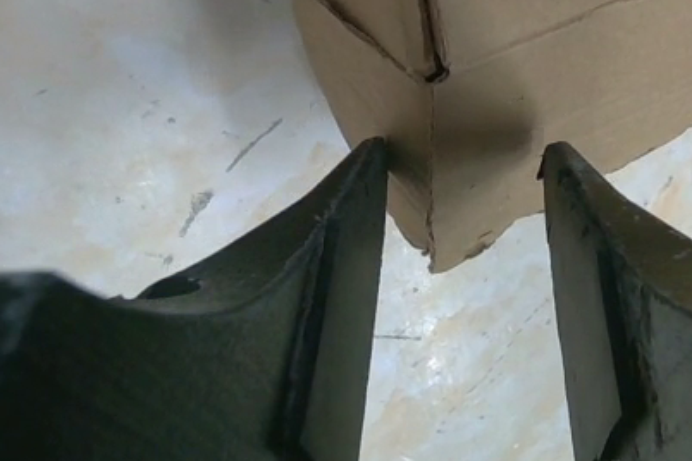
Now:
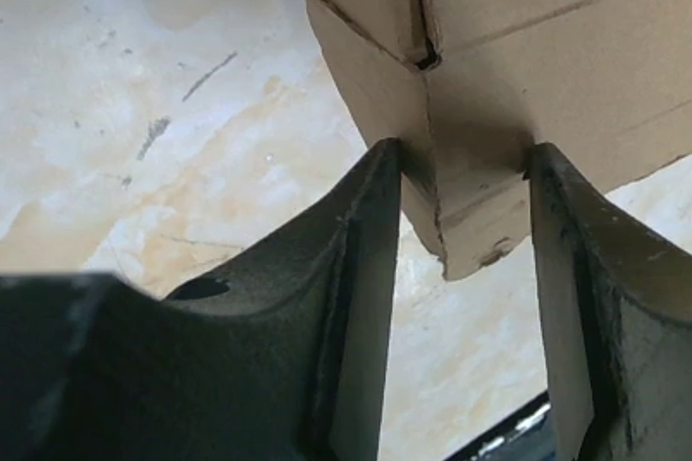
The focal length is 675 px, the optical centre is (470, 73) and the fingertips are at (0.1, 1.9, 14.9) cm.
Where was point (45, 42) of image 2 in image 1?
[88, 113]
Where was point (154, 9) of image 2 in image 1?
[198, 75]
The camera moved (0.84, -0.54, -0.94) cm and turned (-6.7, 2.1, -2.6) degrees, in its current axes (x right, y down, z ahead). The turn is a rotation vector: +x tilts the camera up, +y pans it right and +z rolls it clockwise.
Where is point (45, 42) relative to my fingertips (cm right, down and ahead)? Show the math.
In image 1: (88, 113)
Lens distortion: small
Without the rotation = (88, 113) rotated by (6.7, -2.1, 2.6) degrees = (54, 16)
Shift in y = 16 − 42 = -26 px
Pixels from centre = 16 − 73 = -57 px
Depth = (focal length × move down − pixels from centre × move ahead) ÷ shift = (675 × (-0.54) − (-57) × (-0.94)) ÷ (-26) = (-364.5 − 53.58) ÷ (-26) = -418.08 ÷ (-26) = 16.1 cm
Right of the camera ≈ -10.3 cm
Down from the camera ≈ -0.8 cm
From the fingertips = (right, down, depth) − fingertips = (-10.3, -0.8, 16.1) − (0.1, 1.9, 14.9) = (-10.4, -2.7, 1.2) cm
Is that point where the fingertips would close? no
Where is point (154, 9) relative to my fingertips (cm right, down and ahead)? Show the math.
In image 1: (198, 75)
Lens distortion: small
Without the rotation = (198, 75) rotated by (6.7, -2.1, 2.6) degrees = (169, -18)
Shift in y = -18 − 9 = -27 px
Pixels from centre = -18 − 73 = -91 px
Depth = (focal length × move down − pixels from centre × move ahead) ÷ shift = (675 × (-0.54) − (-91) × (-0.94)) ÷ (-27) = (-364.5 − 85.54) ÷ (-27) = -450.04 ÷ (-27) = 16.7 cm
Right of the camera = (x − centre x) × depth ÷ focal length = (154 − 470) × 16.7 ÷ 675 = -7.8 cm
Down from the camera = (y − centre y) × depth ÷ focal length = (9 − 73) × 16.7 ÷ 675 = -1.6 cm
From the fingertips = (right, down, depth) − fingertips = (-7.8, -1.6, 16.7) − (0.1, 1.9, 14.9) = (-7.9, -3.5, 1.8) cm
Is that point where the fingertips would close? no
